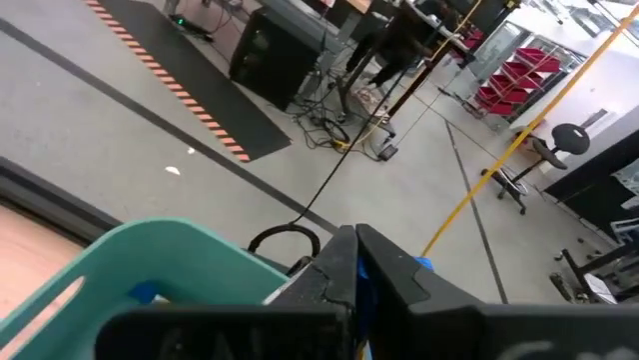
lens-to-teal tray at (151, 262) distance = 0.18 metres
lens-to-point (498, 294) distance = 2.22 metres
lens-to-point (97, 138) distance = 1.28 metres
lens-to-point (164, 187) distance = 1.30 metres
lens-to-point (316, 220) distance = 1.69 metres
